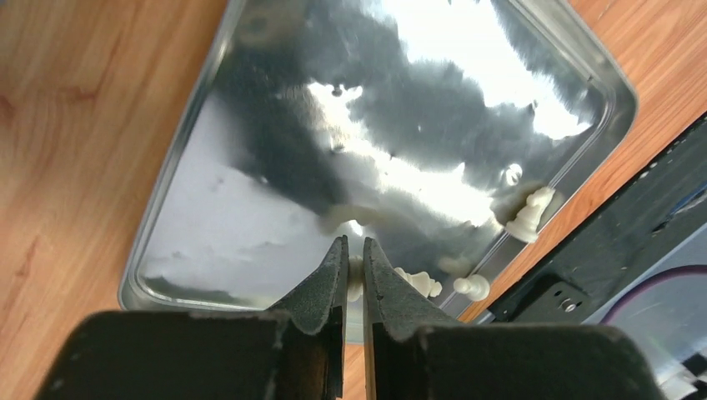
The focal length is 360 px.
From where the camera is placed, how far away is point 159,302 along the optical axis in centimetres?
16.0

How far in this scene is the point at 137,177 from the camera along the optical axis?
125 mm

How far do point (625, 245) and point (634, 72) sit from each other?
0.495 ft

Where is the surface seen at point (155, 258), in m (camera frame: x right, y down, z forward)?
(-0.083, 0.023, 0.146)

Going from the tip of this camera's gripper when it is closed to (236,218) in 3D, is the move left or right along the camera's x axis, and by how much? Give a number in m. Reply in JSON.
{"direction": "left", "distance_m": 0.049}

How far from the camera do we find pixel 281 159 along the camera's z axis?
0.450 ft

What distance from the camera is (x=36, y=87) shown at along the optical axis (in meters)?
0.102

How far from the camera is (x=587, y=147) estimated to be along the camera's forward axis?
19.0 centimetres

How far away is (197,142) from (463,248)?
150 millimetres

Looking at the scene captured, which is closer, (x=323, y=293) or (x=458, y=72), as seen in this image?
(x=323, y=293)

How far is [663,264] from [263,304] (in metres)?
0.333

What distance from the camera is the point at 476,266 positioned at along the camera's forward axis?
0.223 meters

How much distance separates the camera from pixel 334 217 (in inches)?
6.39

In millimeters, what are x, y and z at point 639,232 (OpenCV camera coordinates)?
(206, 21, 263)

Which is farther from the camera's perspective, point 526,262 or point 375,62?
point 526,262

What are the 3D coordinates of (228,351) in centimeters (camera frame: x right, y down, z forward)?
(-1.2, 1.3, 3.2)

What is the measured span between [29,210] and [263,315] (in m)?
0.133

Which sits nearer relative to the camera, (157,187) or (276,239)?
(157,187)

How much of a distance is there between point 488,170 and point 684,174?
165 millimetres

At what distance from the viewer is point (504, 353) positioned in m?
0.033

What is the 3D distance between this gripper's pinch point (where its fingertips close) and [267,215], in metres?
0.039

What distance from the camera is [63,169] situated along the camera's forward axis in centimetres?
11.6

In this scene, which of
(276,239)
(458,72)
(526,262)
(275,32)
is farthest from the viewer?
(526,262)

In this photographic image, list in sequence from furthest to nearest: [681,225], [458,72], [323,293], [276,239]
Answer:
1. [681,225]
2. [276,239]
3. [458,72]
4. [323,293]

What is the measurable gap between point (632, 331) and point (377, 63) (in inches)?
16.40

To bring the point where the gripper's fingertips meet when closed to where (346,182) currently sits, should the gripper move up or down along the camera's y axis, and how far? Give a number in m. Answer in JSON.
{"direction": "up", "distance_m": 0.026}

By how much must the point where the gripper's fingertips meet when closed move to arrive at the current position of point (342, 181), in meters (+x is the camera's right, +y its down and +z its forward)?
(-0.006, -0.027, 0.003)
